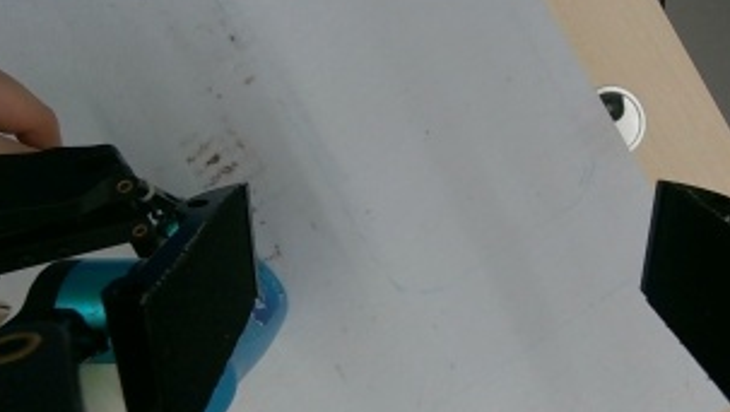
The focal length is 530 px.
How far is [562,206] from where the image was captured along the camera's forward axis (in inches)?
15.04

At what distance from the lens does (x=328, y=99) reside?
37.4 cm

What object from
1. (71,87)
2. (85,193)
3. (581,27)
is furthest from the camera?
(581,27)

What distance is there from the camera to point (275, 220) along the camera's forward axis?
0.377m

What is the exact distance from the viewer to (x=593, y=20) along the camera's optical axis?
0.397m

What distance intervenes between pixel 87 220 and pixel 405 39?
258 mm

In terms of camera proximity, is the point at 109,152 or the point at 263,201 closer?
the point at 109,152

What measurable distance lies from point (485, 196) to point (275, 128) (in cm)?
15.9

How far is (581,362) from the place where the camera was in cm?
38.7

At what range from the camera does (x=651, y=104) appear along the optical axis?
40.2 centimetres

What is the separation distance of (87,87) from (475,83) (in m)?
0.274

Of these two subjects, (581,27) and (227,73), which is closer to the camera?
(227,73)

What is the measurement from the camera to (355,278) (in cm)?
38.0

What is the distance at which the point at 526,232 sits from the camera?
0.382m

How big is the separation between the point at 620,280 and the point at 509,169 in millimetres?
119

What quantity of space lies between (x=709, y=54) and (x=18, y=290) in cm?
126.2

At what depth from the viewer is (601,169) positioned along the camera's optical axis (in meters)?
0.382

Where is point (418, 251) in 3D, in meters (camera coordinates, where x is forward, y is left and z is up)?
(0.381, -0.039, -0.033)

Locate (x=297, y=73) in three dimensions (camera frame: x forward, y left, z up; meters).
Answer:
(0.373, 0.048, 0.095)

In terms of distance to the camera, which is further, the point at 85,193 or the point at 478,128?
the point at 478,128

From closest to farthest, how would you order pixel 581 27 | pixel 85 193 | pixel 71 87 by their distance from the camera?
1. pixel 85 193
2. pixel 71 87
3. pixel 581 27

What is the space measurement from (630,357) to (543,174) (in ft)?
0.504

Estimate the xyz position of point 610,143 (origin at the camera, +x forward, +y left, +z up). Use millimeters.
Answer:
(381, -185, 47)
